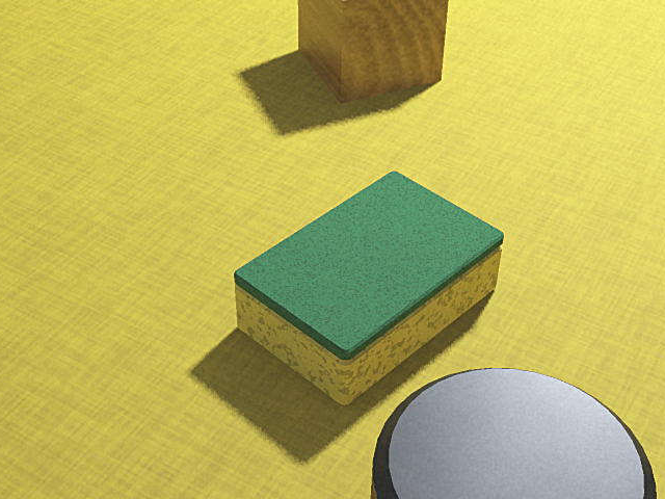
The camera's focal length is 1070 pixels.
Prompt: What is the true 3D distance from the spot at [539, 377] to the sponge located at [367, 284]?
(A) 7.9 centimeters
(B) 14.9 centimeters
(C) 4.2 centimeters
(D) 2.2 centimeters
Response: (B)

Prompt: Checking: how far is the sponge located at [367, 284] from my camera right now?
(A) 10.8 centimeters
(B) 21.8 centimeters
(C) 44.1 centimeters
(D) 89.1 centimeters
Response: (C)

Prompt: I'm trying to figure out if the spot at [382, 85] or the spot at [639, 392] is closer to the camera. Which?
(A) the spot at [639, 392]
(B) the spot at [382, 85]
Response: (A)

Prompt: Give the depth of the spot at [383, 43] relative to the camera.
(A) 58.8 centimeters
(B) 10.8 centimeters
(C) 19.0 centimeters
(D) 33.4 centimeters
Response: (A)

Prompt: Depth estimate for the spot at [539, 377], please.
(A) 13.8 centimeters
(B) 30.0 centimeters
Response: (B)

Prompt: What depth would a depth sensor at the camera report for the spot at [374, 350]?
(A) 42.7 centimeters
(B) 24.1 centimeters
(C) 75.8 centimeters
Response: (A)

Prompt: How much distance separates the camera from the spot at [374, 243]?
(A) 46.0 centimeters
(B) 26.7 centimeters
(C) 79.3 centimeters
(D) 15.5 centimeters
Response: (A)

